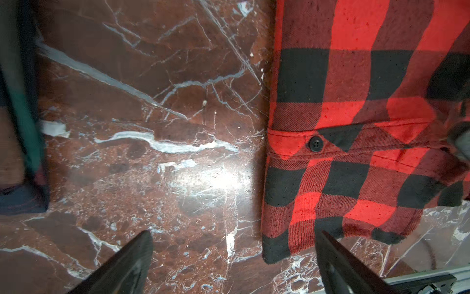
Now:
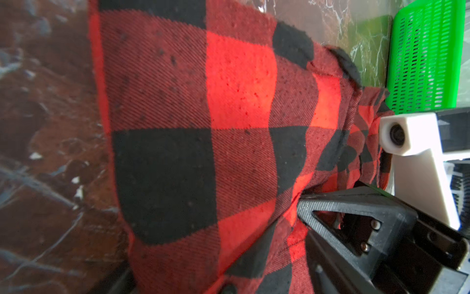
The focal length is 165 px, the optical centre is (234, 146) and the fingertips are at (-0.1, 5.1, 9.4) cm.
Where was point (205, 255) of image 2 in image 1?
[312, 114]
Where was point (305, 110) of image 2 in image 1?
[412, 34]
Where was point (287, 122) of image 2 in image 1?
[391, 46]
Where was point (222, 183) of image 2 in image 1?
[329, 82]
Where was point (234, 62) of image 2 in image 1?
[356, 1]
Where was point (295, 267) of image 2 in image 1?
[373, 170]
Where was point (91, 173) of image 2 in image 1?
[267, 67]
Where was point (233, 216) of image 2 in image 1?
[332, 102]
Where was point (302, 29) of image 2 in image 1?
out of view
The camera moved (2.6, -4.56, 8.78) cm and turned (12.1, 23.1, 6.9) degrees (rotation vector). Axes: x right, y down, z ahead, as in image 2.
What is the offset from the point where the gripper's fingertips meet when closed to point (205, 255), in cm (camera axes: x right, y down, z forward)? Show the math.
In image 1: (312, 114)
Lens distortion: small, but non-square pixels can throw off triangulation
Depth by eye ≈ 7.5 cm
Right of the camera ≈ -1.3 cm
Down from the camera ≈ 4.7 cm
From the fingertips = (right, down, depth) - fingertips = (-1.3, 4.7, 7.5) - (-0.1, 5.1, 9.4) = (-1.2, -0.4, -1.9) cm
Between the fingers? maybe
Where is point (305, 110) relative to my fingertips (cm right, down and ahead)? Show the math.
In image 1: (412, 34)
Lens distortion: small, but non-square pixels can throw off triangulation
Depth by eye ≈ 10.8 cm
Right of the camera ≈ 4.7 cm
Down from the camera ≈ -2.2 cm
From the fingertips = (right, down, depth) - fingertips = (4.7, -2.2, 10.8) - (-0.1, 5.1, 9.4) = (4.8, -7.3, 1.4) cm
Between the fingers? no
